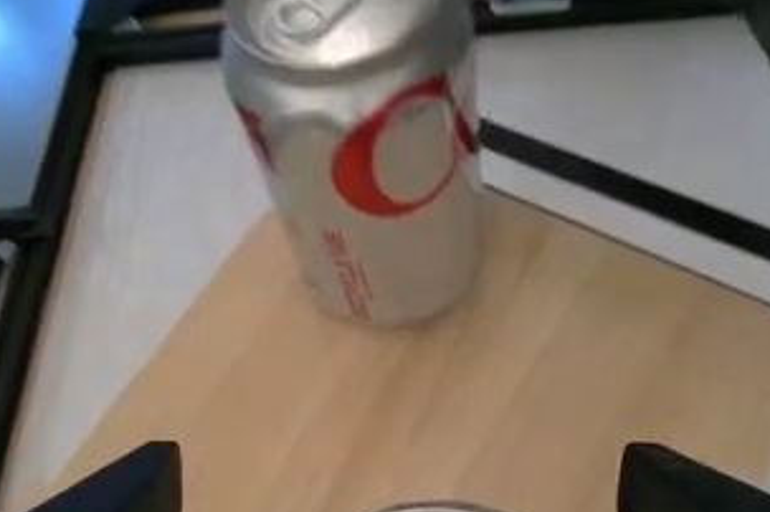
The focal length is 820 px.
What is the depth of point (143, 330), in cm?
48.8
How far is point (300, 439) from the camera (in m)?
0.274
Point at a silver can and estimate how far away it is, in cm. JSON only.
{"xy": [350, 77], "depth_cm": 18.8}
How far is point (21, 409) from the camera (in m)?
0.480
